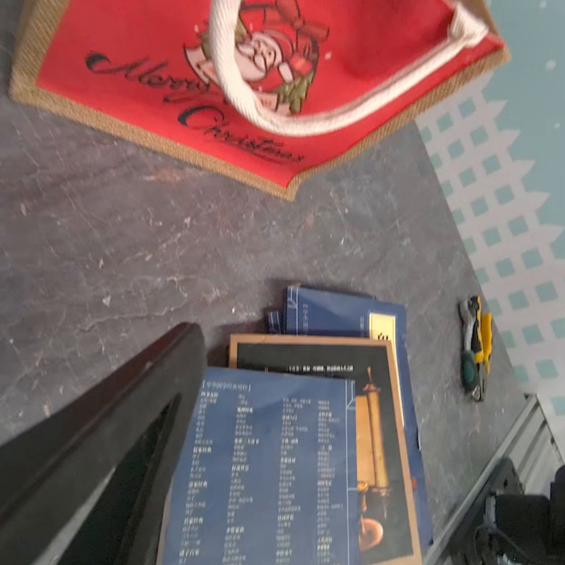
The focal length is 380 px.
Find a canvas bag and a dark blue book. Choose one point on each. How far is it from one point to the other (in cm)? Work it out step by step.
Canvas bag: at (351, 19), depth ≈ 23.1 cm
Dark blue book: at (263, 521), depth ≈ 25.0 cm
Offset across the image ≈ 30.2 cm
Depth offset = 25.0 - 23.1 = 1.9 cm
Distance = sqrt(offset across the image^2 + depth offset^2) = sqrt(30.2^2 + 1.9^2) = 30.3 cm
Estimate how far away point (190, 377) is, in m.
0.09
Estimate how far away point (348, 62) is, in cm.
25.9
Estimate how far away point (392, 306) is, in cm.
41.6
